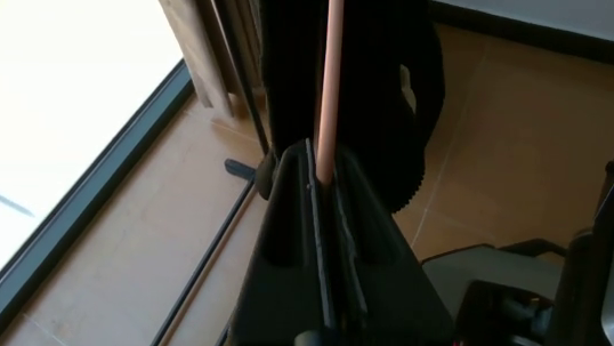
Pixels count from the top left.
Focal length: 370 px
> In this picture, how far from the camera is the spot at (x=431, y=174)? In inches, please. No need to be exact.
I'd say 48 inches.
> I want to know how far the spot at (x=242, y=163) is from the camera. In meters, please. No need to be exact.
1.25 meters, roughly.
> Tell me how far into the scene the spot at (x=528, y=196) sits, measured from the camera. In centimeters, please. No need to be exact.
I'd estimate 117 centimeters.
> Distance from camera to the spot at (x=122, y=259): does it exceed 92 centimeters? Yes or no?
yes
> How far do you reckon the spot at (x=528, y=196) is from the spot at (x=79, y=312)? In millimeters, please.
~1419 millimeters
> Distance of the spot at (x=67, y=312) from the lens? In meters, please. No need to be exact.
It's about 1.09 meters away.
